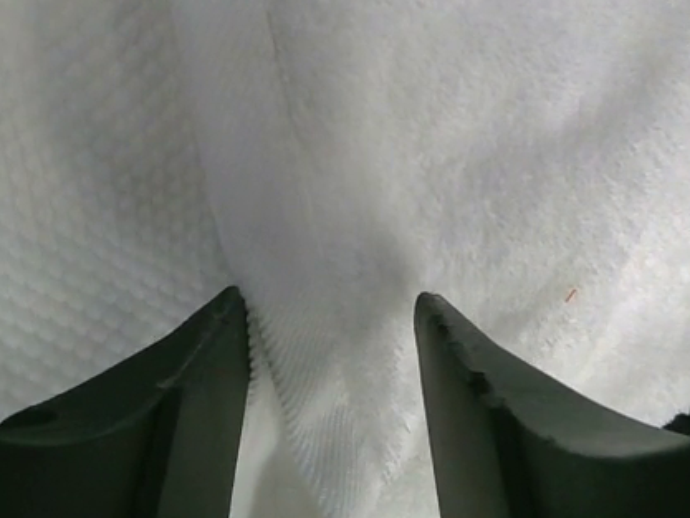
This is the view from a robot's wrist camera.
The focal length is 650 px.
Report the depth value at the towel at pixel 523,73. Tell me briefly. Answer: The depth of the towel at pixel 523,73 is 16 centimeters.
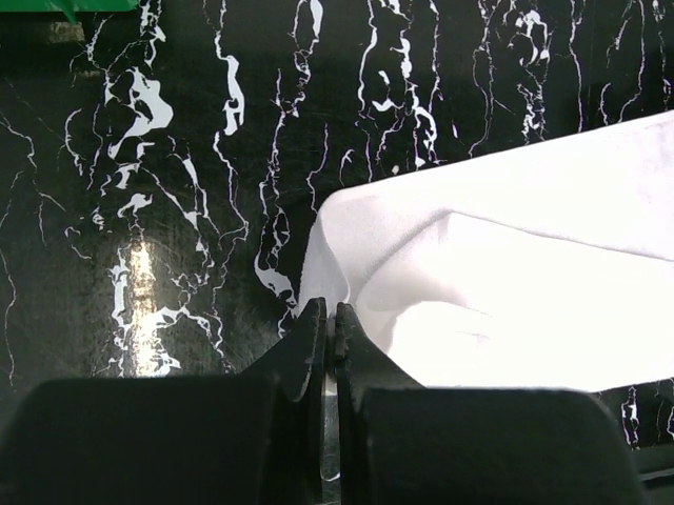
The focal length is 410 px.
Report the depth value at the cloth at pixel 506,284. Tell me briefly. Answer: The depth of the cloth at pixel 506,284 is 34 centimeters.
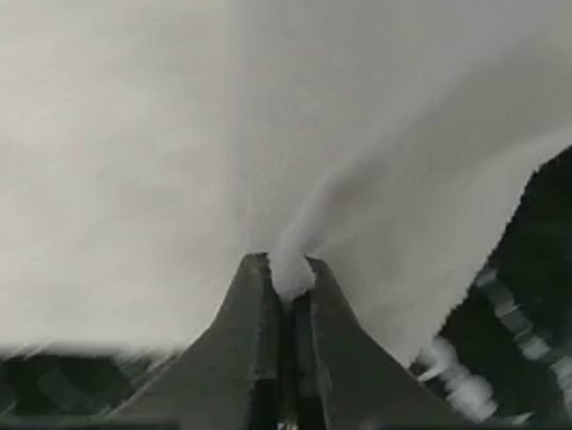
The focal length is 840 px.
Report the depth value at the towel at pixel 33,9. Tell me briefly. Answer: The depth of the towel at pixel 33,9 is 22 centimeters.
